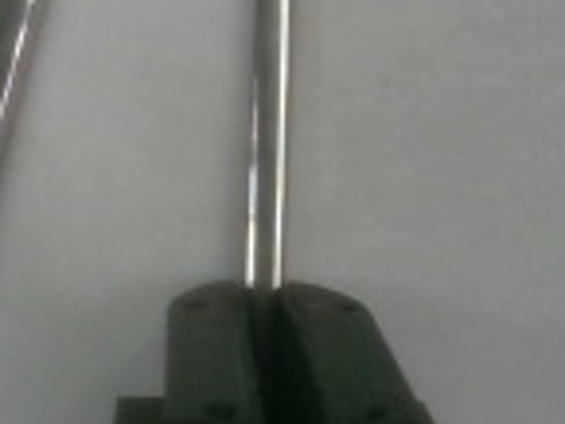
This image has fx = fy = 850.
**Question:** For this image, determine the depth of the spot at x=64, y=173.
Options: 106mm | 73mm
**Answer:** 106mm

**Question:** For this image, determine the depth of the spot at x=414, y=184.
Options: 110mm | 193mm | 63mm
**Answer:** 110mm

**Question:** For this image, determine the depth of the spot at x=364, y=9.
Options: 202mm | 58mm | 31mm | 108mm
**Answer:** 108mm

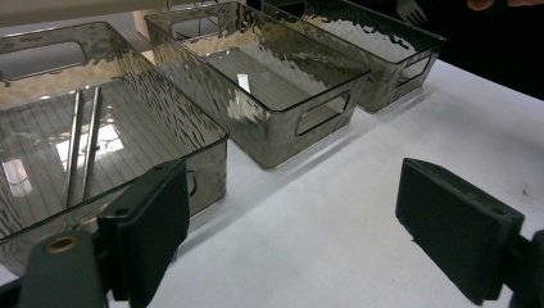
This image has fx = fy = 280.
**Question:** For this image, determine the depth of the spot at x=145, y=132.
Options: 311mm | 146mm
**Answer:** 311mm

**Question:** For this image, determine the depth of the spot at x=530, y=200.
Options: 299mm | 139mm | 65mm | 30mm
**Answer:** 299mm

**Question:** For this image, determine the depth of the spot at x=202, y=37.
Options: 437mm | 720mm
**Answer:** 437mm

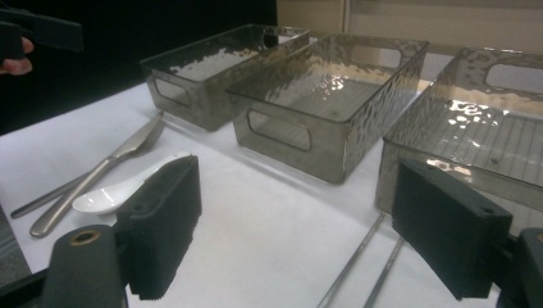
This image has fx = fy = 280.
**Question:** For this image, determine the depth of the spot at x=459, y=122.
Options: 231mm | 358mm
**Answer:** 358mm

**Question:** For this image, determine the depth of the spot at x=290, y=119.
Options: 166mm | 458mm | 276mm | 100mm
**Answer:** 276mm

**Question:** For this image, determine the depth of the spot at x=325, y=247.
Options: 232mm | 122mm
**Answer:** 232mm

